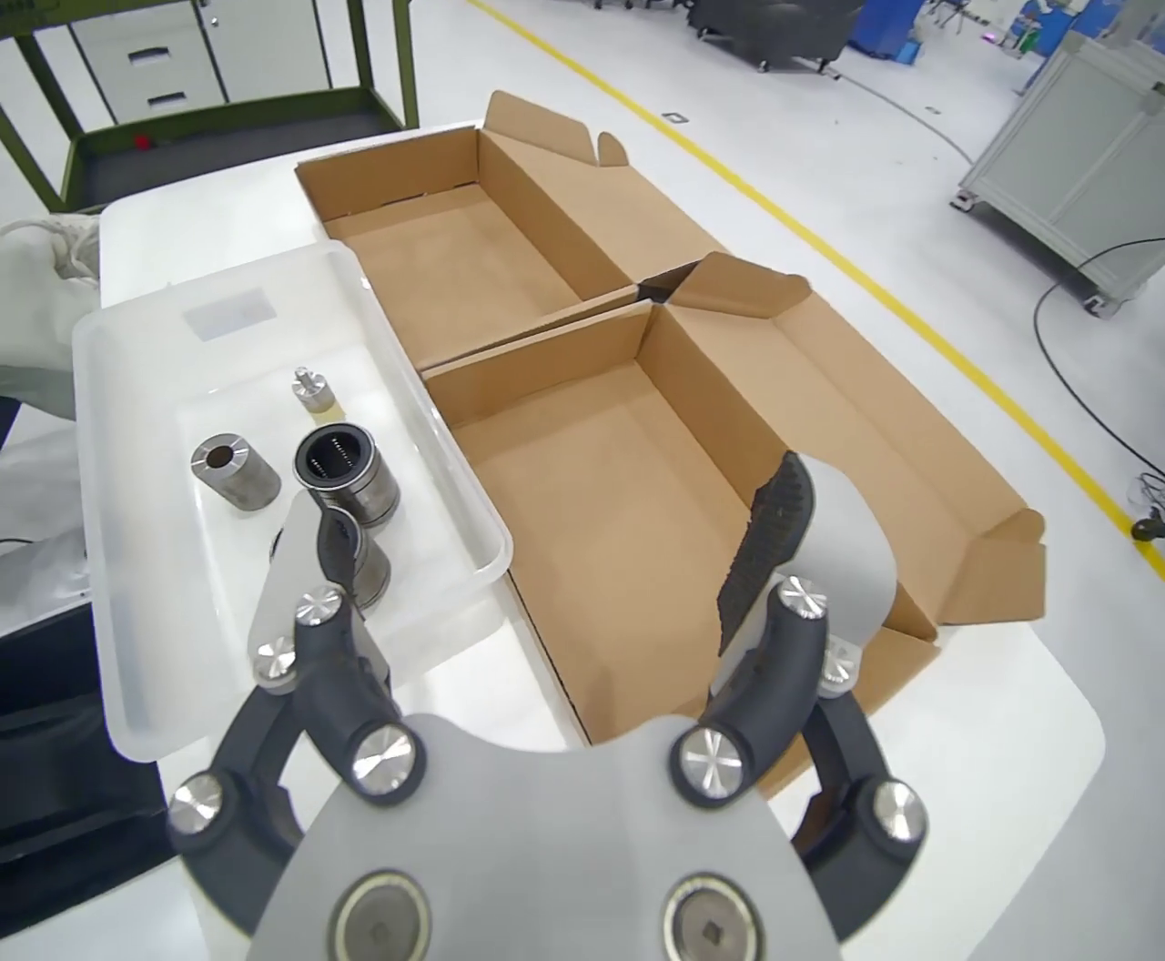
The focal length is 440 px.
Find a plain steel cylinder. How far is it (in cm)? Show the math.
Position in the image: (224, 461)
Edge pixels: (204, 442), (267, 505)
Size in pixels = √((267 − 204)² + (505 − 442)²) = 89 px
True size ≈ 6.1 cm
Depth = focal length × true size ÷ size in pixels = 440 × 6.1 ÷ 89 = 30.2 cm
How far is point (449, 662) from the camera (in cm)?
29.3
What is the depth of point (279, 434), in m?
0.360
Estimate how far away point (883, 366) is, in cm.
46.6
